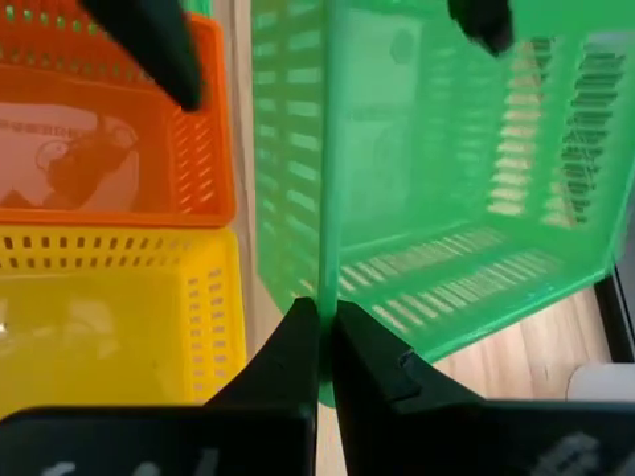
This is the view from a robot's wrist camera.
how much farther is the point at (544, 316) compared to the point at (61, 253)
Give it in cm. Reply in plain English. Relative to the camera, the point at (544, 316) is deeper than the point at (61, 253) by 23.7 centimeters.
How far does the camera sit from the point at (185, 27)? Give it in cm. Reply in plain English. The z-distance from the camera to the point at (185, 27) is 8.3 centimeters.
Depth of the point at (65, 76) from the viewer? Give it in cm. Reply in plain English. The depth of the point at (65, 76) is 23.1 centimeters.
Of the two, the point at (506, 389) and the point at (176, 340), which is closest to the camera? Reply in plain English. Of the two, the point at (506, 389) and the point at (176, 340), the one nearest the camera is the point at (176, 340).
